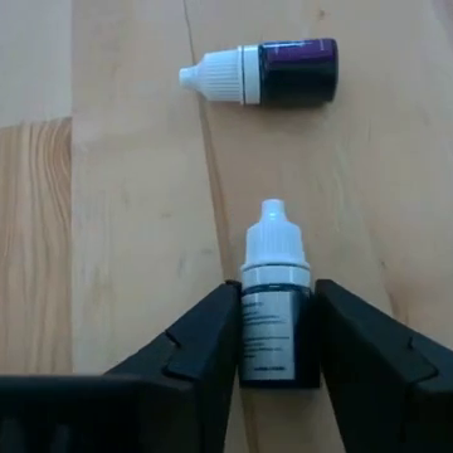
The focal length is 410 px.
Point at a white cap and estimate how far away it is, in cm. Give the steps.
Pixel: (223, 76)
Edge pixels: (219, 52), (219, 100)
Apparent size = 100 - 52 = 48 px
Real size ~ 1.4 cm
Distance = focal length * real size / apparent size = 410 * 1.4 / 48 = 12.0 cm
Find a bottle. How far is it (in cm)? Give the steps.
Pixel: (279, 73)
Edge pixels: (180, 81), (337, 71)
Apparent size = sqrt((337 - 180)**2 + (81 - 71)**2) = 157 px
Real size ~ 4.9 cm
Distance = focal length * real size / apparent size = 410 * 4.9 / 157 = 12.8 cm
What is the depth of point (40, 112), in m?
0.14
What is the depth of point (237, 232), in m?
0.12
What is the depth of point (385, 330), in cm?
7.4
